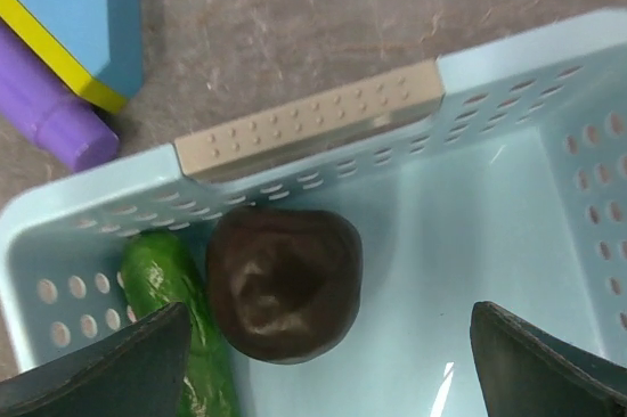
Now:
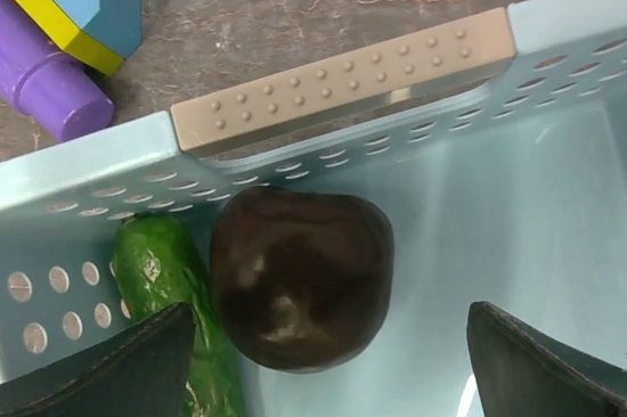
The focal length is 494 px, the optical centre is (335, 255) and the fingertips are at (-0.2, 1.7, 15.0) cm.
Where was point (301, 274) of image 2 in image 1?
[283, 275]
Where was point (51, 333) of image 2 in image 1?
[73, 331]
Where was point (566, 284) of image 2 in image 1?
[516, 282]
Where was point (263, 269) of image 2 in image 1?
[252, 272]
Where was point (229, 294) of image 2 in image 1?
[223, 296]
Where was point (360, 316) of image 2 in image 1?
[335, 310]
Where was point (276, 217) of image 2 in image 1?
[261, 229]
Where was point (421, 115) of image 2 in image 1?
[379, 143]
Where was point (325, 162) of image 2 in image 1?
[302, 183]
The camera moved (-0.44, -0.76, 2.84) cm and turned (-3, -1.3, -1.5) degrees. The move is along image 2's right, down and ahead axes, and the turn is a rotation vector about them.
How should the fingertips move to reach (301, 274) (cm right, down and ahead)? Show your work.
Same point in image 1: (283, 275)
Lens distortion: small
With the camera's turn undone = (283, 275) rotated by (3, 1.3, 1.5) degrees = (294, 248)
Disparity in y = 248 - 274 = -26 px
Pixels from centre = 248 - 255 = -7 px
Depth = (focal length · move down - pixels from centre · move ahead) / disparity = (494 · (-0.76) - (-7) · 2.84) / (-26) = (-375.44 - (-19.88)) / (-26) = -355.56 / (-26) = 13.7 cm
Right of the camera = (x - centre x) · depth / focal length = (301 - 335) · 13.7 / 494 = -0.9 cm
Down from the camera = (y - centre y) · depth / focal length = (274 - 255) · 13.7 / 494 = 0.5 cm
Offset = (right, down, depth) - fingertips = (-0.9, 0.5, 13.7) - (-0.2, 1.7, 15.0) = (-0.7, -1.2, -1.3) cm
Between the fingers? maybe
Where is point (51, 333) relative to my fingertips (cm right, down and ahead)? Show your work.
Same point in image 1: (73, 331)
Lens distortion: small
With the camera's turn undone = (73, 331) rotated by (3, 1.3, 1.5) degrees = (87, 297)
Disparity in x = 87 - 51 = 36 px
Pixels from centre = 87 - 335 = -248 px
Depth = (focal length · move right - pixels from centre · move ahead) / disparity = (494 · (-0.44) - (-248) · 2.84) / 36 = (-217.36 - (-704.32)) / 36 = 486.96 / 36 = 13.5 cm
Right of the camera = (x - centre x) · depth / focal length = (51 - 335) · 13.5 / 494 = -7.8 cm
Down from the camera = (y - centre y) · depth / focal length = (333 - 255) · 13.5 / 494 = 2.1 cm
Offset = (right, down, depth) - fingertips = (-7.8, 2.1, 13.5) - (-0.2, 1.7, 15.0) = (-7.6, 0.4, -1.5) cm
Between the fingers? no
